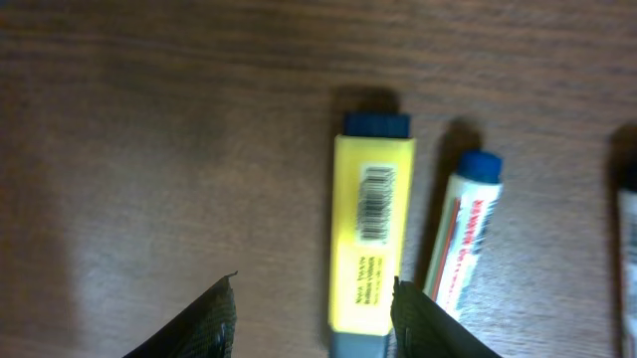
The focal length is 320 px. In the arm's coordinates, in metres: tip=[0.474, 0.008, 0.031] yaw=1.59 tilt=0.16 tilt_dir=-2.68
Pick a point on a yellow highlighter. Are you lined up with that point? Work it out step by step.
Yellow highlighter: at (374, 143)
Where the gripper would land: (322, 236)
Gap right in the image ≈ 0.018 m
Gap up in the image ≈ 0.042 m
Image right, in the arm's axes = (cos(yaw), sin(yaw)) = (cos(1.59), sin(1.59)) = (-0.019, 1.000)
Image up, in the arm's axes = (-sin(yaw), cos(yaw)) = (-1.000, -0.019)
Move = gap right × image right + gap up × image up = 0.018 × (-0.019, 1.000) + 0.042 × (-1.000, -0.019) = (-0.042, 0.017) m
Goal = tip + move = (0.474, 0.008) + (-0.042, 0.017) = (0.432, 0.025) m
Length of the move = √((-0.042)² + 0.017²) = 0.045 m
Lined up (within 0.02 m)? 0.045 ≥ 0.02, so no
